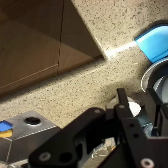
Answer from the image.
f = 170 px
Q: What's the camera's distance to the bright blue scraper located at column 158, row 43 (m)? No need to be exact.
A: Roughly 0.44 m.
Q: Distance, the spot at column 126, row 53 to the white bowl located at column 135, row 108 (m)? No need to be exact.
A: Roughly 0.21 m.
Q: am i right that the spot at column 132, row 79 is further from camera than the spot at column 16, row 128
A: Nope.
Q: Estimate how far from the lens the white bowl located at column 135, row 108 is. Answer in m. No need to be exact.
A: Roughly 0.58 m.
